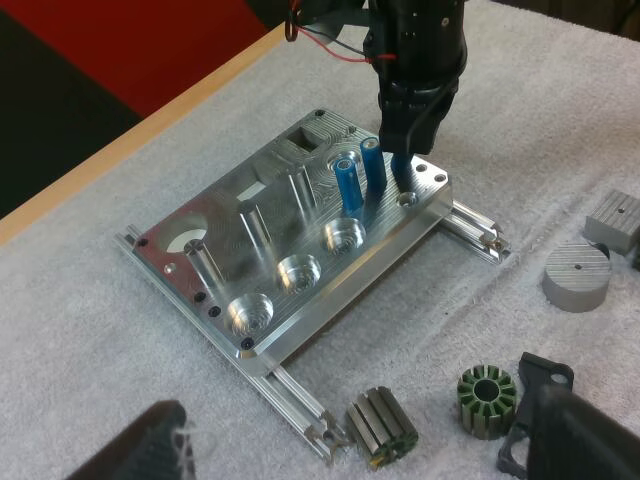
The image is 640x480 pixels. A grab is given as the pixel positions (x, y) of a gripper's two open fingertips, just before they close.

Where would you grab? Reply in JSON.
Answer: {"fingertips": [[530, 275], [621, 290]]}

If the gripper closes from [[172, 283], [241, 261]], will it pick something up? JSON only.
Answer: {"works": true}

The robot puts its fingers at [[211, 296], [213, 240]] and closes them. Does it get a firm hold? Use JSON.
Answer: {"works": true}

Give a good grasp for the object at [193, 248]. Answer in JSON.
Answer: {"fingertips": [[185, 281], [227, 258]]}

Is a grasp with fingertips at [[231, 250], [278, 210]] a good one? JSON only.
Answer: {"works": true}

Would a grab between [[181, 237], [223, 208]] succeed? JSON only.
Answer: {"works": false, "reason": "misses"}

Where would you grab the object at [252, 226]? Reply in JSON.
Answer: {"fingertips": [[236, 239], [277, 221]]}

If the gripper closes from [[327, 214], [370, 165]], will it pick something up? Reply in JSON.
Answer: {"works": false, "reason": "blocked"}

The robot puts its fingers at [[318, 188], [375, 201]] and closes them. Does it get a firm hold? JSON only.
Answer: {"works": true}

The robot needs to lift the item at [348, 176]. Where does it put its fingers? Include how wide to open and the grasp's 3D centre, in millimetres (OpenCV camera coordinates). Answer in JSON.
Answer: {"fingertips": [[316, 182], [383, 197]], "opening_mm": 65, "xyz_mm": [14, -53, 526]}

